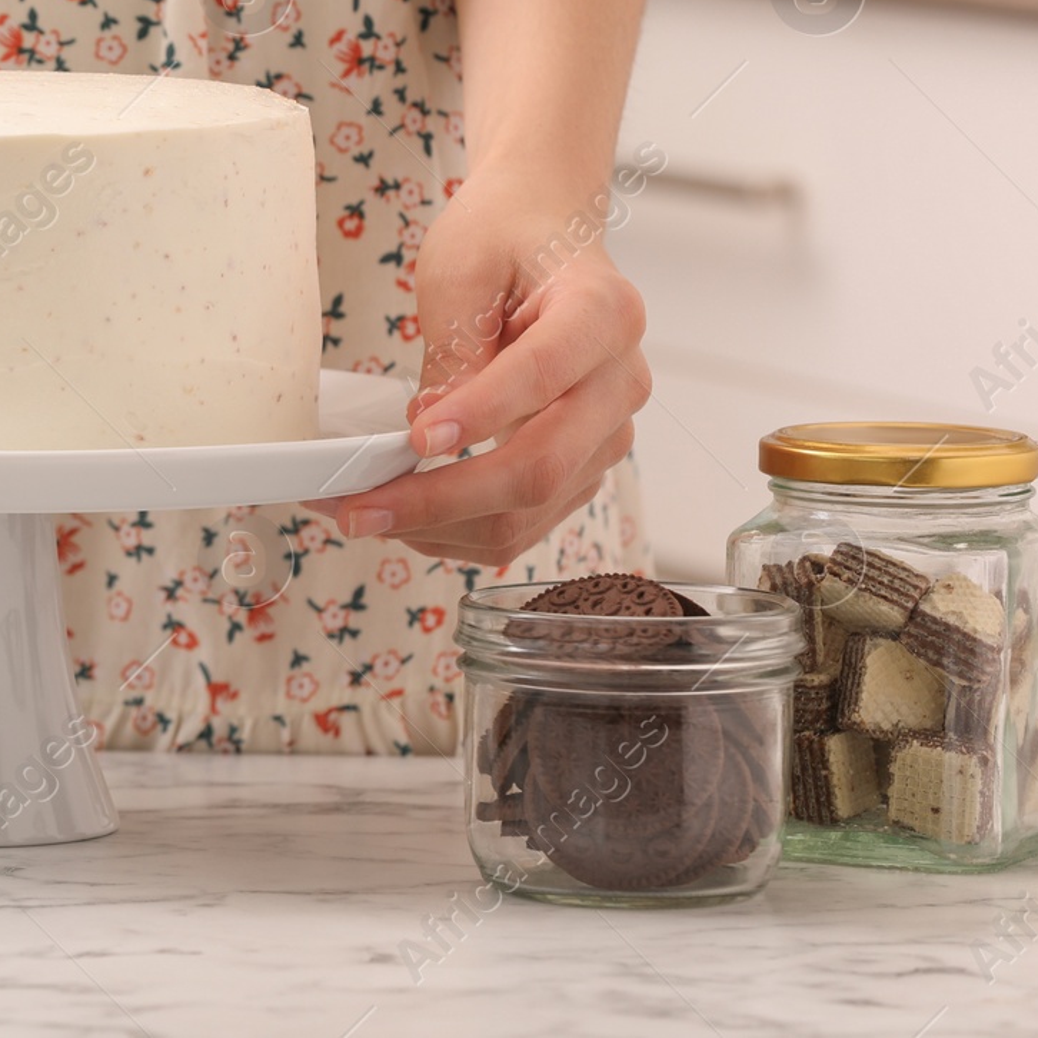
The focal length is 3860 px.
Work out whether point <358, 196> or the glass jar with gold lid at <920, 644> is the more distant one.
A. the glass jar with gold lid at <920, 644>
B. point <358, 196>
B
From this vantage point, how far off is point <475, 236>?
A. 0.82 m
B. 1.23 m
B
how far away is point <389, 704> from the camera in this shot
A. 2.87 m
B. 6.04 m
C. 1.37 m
C
